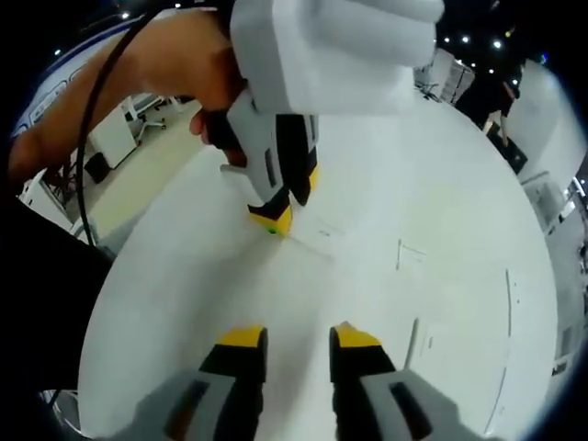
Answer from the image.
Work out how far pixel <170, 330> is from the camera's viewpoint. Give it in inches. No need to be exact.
5
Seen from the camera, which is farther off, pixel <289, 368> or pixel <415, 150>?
pixel <415, 150>
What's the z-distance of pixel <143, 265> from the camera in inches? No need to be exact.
6
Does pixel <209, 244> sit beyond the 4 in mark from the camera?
Yes
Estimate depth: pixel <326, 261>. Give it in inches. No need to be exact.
7
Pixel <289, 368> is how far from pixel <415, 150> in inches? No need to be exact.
17
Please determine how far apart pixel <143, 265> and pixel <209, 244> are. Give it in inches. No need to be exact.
3
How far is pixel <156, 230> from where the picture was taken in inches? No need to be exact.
7
